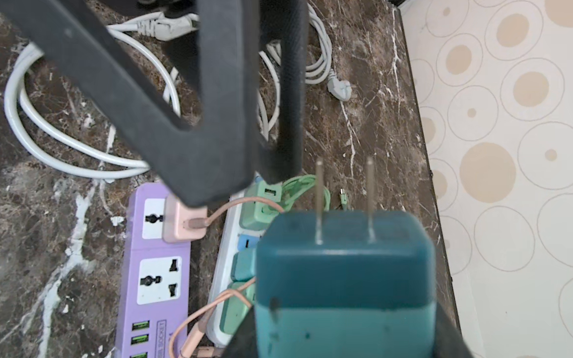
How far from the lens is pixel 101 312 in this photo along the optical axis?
33.3 cm

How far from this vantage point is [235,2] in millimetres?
65

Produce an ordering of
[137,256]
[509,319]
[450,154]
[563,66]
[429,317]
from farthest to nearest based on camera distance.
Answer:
[450,154]
[509,319]
[563,66]
[137,256]
[429,317]

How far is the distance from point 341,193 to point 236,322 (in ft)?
0.758

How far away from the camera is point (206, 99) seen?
7.1 centimetres

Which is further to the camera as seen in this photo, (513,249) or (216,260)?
(513,249)

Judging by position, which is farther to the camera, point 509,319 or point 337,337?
point 509,319

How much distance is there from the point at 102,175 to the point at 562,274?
62.4 cm

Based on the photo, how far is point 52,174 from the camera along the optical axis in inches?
13.11

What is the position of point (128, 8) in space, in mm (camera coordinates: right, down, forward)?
(-55, -58, 124)

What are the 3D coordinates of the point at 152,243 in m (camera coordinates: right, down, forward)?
(-0.114, 0.051, 0.332)

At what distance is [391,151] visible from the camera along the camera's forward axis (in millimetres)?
578

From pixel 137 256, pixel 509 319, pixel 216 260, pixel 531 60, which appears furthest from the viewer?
pixel 509 319

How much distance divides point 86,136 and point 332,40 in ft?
1.268

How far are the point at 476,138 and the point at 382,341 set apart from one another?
620mm

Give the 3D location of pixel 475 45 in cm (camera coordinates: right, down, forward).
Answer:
(37.5, -24.7, 57.7)

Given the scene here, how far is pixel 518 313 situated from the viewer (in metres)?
0.525

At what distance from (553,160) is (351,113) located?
33.8 centimetres

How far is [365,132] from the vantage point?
551mm

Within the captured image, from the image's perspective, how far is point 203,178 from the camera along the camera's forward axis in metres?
0.075

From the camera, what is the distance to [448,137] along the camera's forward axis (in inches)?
24.86

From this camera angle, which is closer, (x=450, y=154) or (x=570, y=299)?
(x=570, y=299)

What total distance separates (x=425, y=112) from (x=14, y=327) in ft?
2.193
